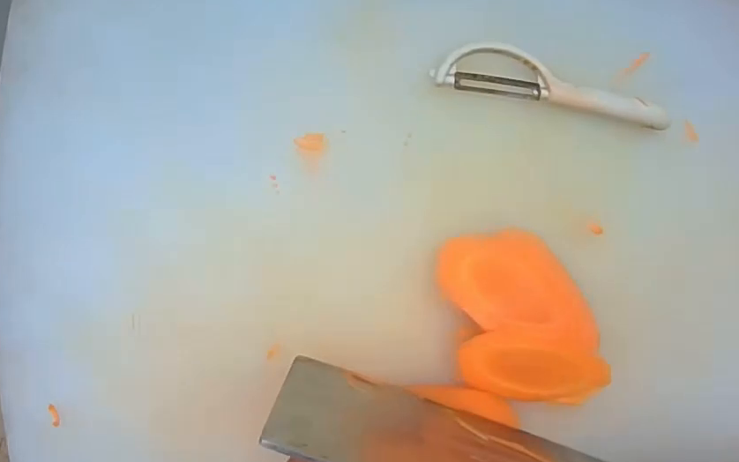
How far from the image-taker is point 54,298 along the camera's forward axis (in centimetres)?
26.9

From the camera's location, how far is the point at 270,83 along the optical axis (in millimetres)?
287

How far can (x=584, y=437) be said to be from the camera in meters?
0.28

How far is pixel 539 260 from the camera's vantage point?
0.28 metres

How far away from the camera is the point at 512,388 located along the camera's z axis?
268mm

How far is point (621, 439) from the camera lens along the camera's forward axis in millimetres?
282

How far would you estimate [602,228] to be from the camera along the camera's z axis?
29.3 centimetres

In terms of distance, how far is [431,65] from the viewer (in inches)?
11.47

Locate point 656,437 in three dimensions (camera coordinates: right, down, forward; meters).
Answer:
(0.178, 0.116, 0.282)

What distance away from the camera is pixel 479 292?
26.8 cm
